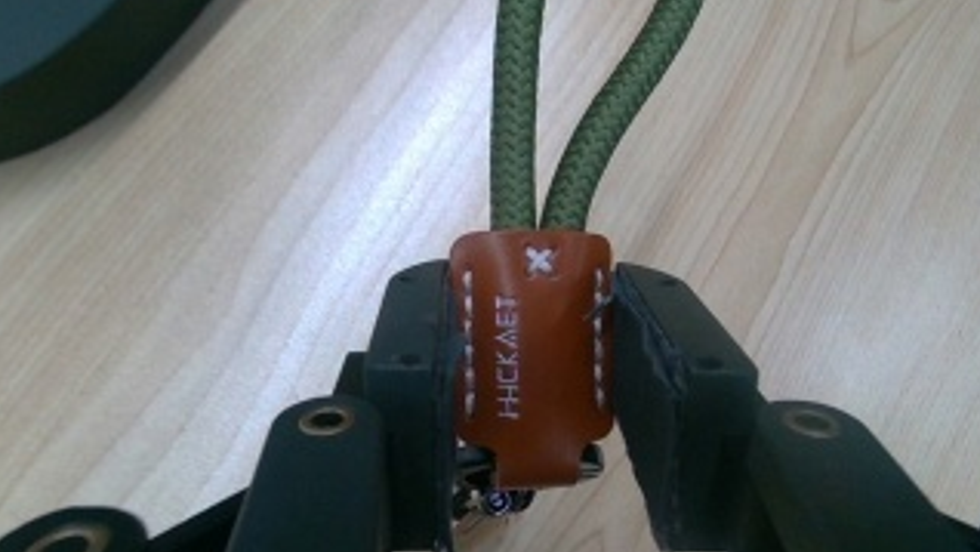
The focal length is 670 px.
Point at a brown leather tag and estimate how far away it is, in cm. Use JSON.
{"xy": [528, 276], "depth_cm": 9.0}
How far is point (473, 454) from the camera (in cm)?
9.5
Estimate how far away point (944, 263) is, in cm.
21.5
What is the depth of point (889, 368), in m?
0.206
